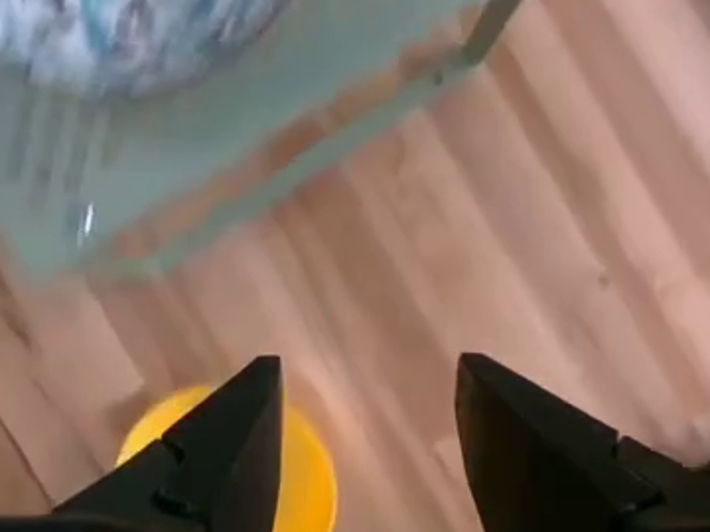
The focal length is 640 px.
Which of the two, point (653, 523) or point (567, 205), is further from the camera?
point (567, 205)

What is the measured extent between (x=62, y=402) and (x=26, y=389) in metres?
0.024

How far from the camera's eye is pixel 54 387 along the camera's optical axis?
1.234 feet

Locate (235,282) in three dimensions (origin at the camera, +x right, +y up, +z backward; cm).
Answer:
(-7.1, -1.0, -37.6)

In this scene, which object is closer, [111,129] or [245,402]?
[245,402]

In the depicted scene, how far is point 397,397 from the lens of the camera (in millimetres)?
378

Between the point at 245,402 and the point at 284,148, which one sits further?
the point at 284,148

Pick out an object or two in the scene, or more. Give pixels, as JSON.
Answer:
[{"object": "yellow bowl", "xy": [294, 479]}]

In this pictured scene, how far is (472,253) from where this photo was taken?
0.376 m

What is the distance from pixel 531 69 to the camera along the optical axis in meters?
0.373

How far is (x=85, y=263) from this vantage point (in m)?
0.374

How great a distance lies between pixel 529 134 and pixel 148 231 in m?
0.229

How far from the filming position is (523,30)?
0.373 meters

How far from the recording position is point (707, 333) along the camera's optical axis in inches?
14.90

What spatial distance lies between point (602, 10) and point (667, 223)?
12.7 centimetres

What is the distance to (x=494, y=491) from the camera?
0.292ft

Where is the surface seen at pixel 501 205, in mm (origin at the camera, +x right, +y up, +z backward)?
(84, 35, -376)

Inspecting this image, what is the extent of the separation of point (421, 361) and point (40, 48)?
0.270 m
